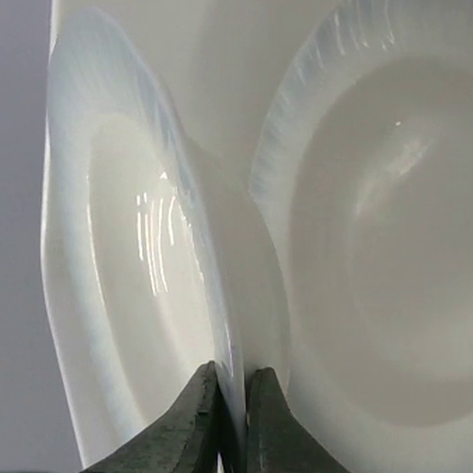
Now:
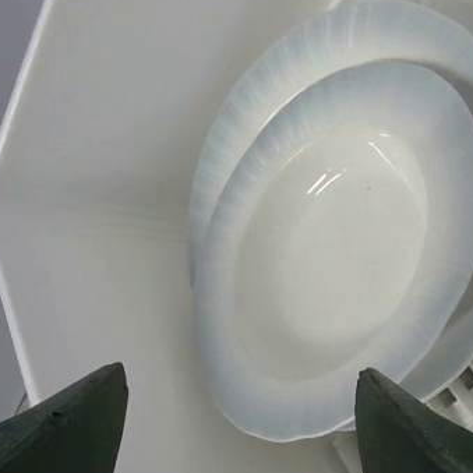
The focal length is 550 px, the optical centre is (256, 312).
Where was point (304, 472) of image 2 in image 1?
out of view
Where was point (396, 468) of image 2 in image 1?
on the gripper
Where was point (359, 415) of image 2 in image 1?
on the gripper
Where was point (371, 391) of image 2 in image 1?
on the gripper
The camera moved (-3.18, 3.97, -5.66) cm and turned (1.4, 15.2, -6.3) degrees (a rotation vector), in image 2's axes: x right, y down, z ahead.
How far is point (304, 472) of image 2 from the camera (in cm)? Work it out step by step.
Same point in image 1: out of view, so can't triangulate
Depth by eye ≈ 31.2 cm
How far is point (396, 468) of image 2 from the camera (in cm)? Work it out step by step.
Same point in image 1: it moves with the camera, so can't triangulate
Depth by eye ≈ 10.2 cm
